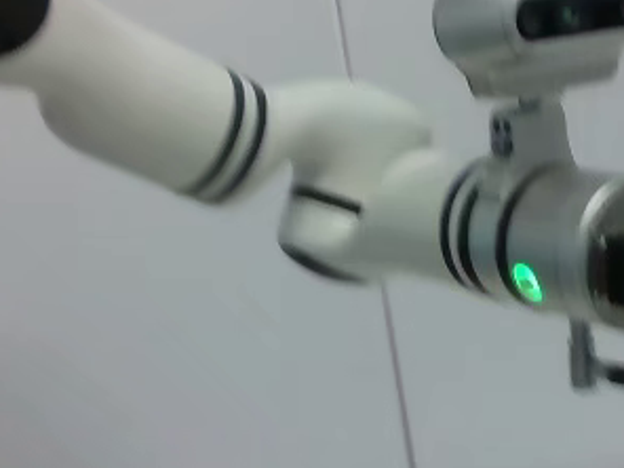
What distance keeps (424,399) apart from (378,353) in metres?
0.043

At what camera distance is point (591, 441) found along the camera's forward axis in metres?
0.837

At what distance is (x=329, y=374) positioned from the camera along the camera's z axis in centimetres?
81.1

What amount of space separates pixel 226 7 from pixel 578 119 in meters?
0.237

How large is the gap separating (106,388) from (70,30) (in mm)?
363

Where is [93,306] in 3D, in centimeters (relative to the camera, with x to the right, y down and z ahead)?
(-13.2, 4.4, 79.1)

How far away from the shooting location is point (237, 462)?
80.6 cm

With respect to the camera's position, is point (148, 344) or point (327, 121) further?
point (148, 344)

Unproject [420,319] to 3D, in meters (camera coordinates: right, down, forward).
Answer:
(0.069, 0.055, 0.814)

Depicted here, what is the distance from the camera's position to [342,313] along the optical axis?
80.9 cm

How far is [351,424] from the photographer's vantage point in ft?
2.672

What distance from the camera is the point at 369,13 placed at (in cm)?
79.9

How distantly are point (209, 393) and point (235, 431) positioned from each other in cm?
2.9

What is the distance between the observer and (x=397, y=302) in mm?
812

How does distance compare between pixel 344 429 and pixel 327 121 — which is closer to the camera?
pixel 327 121

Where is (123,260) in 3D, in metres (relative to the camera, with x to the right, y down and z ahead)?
(-0.114, 0.016, 0.792)

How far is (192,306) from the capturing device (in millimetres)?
798

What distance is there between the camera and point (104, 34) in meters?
0.486

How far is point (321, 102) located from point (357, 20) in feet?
0.852

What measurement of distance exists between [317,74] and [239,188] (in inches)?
10.71

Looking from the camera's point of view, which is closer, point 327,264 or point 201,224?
point 327,264
